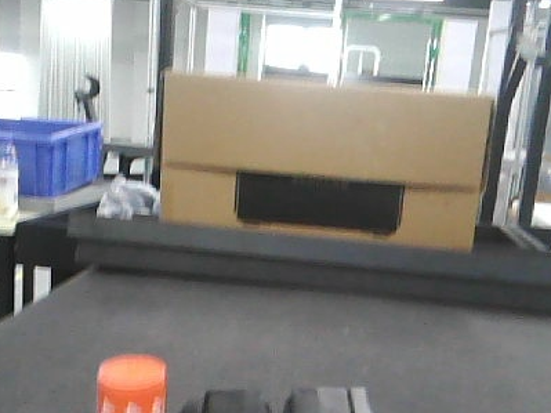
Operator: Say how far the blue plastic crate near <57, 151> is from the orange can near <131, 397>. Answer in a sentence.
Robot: The blue plastic crate near <57, 151> and the orange can near <131, 397> sit about 1.368 m from each other.
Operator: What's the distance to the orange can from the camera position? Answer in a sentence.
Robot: The orange can is at a depth of 0.449 m.
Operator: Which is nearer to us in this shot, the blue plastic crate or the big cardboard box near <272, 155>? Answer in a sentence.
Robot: Of the two, the blue plastic crate and the big cardboard box near <272, 155>, the one nearest the camera is the big cardboard box.
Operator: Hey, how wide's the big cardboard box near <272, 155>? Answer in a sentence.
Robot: The true width of the big cardboard box near <272, 155> is 0.211 m.
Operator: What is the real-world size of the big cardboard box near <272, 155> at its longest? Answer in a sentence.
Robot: Measured end to end, the big cardboard box near <272, 155> is approximately 0.456 m.
